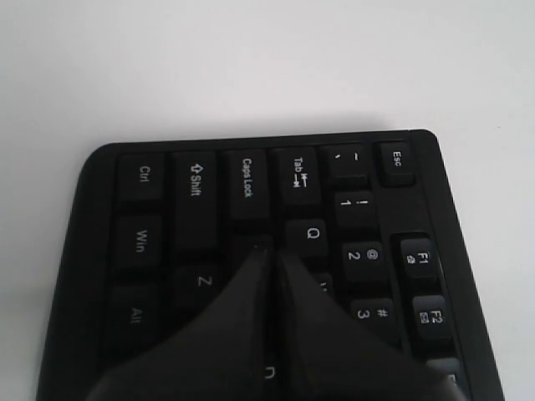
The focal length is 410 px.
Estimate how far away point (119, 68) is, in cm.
18.8
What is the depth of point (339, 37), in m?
0.21
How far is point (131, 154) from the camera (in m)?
0.16
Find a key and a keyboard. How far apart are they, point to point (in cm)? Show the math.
Key: pixel (196, 167), depth ≈ 15.2 cm
Keyboard: pixel (170, 216), depth ≈ 14.5 cm
Offset across the image ≈ 1.9 cm
Depth offset = 15.2 − 14.5 = 0.7 cm
Total distance = √(offset across the image² + depth offset²) = √(1.9² + 0.7²) = 2.0 cm
